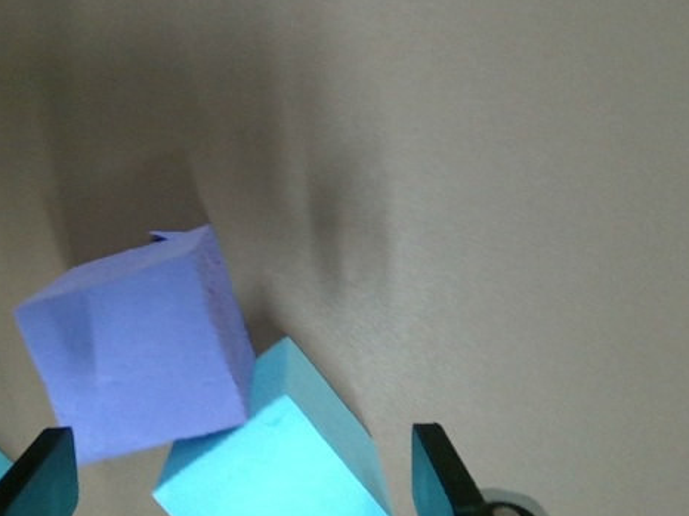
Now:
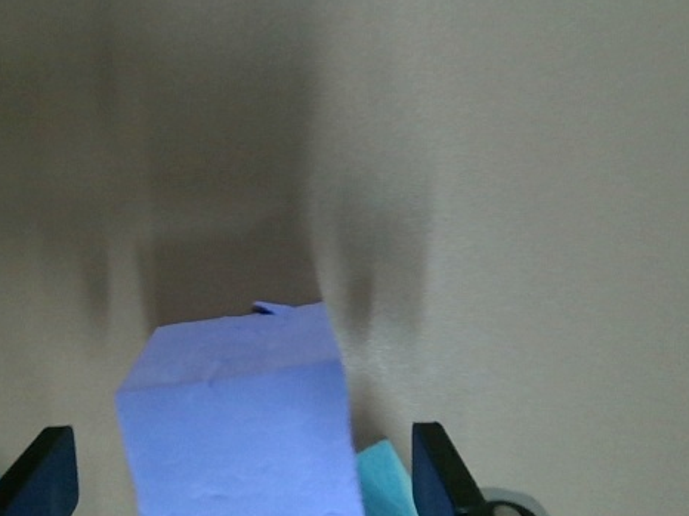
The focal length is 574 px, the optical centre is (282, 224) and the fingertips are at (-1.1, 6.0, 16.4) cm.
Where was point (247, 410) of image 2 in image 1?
[123, 307]
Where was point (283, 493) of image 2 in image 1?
[165, 372]
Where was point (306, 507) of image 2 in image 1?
[186, 381]
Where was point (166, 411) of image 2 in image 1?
[57, 318]
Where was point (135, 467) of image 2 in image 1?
[42, 367]
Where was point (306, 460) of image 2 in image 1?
[179, 341]
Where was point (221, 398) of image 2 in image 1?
[99, 300]
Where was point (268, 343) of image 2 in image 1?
[148, 257]
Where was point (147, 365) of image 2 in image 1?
[47, 288]
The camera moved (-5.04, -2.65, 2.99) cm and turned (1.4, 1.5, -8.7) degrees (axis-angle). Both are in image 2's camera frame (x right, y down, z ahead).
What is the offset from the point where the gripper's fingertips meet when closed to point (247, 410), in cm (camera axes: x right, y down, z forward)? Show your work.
In image 1: (123, 307)
Lens distortion: small
Corrected for the turn = (123, 307) rotated by (-1.4, -1.5, 8.7) degrees = (94, 296)
Shift in x = 94 - 247 = -153 px
Pixels from centre = 94 - 282 = -188 px
Depth = (focal length * move right - pixels from centre * move ahead) / shift = (574 * (-5.04) - (-188) * 2.99) / (-153) = (-2892.96 - (-562.12)) / (-153) = -2330.84 / (-153) = 15.2 cm
Right of the camera = (x - centre x) * depth / focal length = (247 - 282) * 15.2 / 574 = -0.9 cm
Down from the camera = (y - centre y) * depth / focal length = (410 - 224) * 15.2 / 574 = 4.9 cm
From the fingertips = (right, down, depth) - fingertips = (-0.9, 4.9, 15.2) - (-1.1, 6.0, 16.4) = (0.2, -1.1, -1.2) cm
Would the fingertips close on that exact spot? maybe
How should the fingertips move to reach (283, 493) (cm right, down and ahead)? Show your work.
In image 1: (165, 372)
Lens distortion: small
Corrected for the turn = (165, 372) rotated by (-1.4, -1.5, 8.7) degrees = (126, 367)
Shift in x = 126 - 283 = -157 px
Pixels from centre = 126 - 282 = -156 px
Depth = (focal length * move right - pixels from centre * move ahead) / shift = (574 * (-5.04) - (-156) * 2.99) / (-157) = (-2892.96 - (-466.44)) / (-157) = -2426.52 / (-157) = 15.5 cm
Right of the camera = (x - centre x) * depth / focal length = (283 - 282) * 15.5 / 574 = 0.0 cm
Down from the camera = (y - centre y) * depth / focal length = (493 - 224) * 15.5 / 574 = 7.3 cm
From the fingertips = (right, down, depth) - fingertips = (0.0, 7.3, 15.5) - (-1.1, 6.0, 16.4) = (1.1, 1.3, -0.9) cm
Would the fingertips close on that exact spot? maybe
